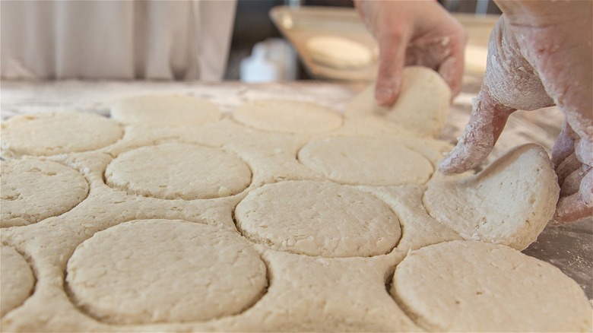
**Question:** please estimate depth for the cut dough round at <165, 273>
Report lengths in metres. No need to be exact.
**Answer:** 0.26m.

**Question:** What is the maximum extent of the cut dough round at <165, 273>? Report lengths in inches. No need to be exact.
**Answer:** 3in.

